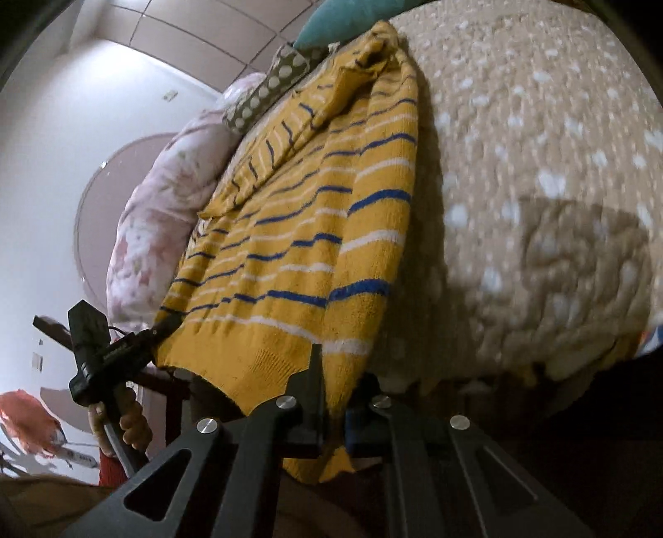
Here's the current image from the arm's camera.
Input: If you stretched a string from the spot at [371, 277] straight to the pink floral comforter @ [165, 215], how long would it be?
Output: Around 30.6 in.
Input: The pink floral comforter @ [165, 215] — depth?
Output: Around 25.4 in.
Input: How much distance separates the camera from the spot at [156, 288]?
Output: Around 24.7 in.
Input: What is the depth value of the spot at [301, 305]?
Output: Around 5.3 in.
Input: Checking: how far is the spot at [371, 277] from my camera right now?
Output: Around 3.8 in.
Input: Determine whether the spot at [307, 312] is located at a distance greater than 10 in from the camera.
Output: No.
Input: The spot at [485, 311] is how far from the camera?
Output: Around 3.4 in.
